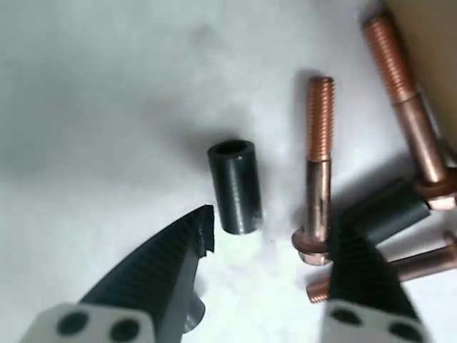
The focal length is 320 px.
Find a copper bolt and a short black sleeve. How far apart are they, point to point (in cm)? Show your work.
Copper bolt: pixel (319, 164), depth ≈ 12.0 cm
Short black sleeve: pixel (234, 187), depth ≈ 11.9 cm
Difference in the image plane ≈ 3.3 cm
Depth difference = 12.0 − 11.9 = 0.1 cm
Distance = √(difference in the image plane² + depth difference²) = √(3.3² + 0.1²) = 3.3 cm
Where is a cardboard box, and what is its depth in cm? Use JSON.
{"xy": [436, 43], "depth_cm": 9.7}
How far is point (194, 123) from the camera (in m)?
0.122
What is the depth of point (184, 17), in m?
0.107
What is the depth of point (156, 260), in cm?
10.1
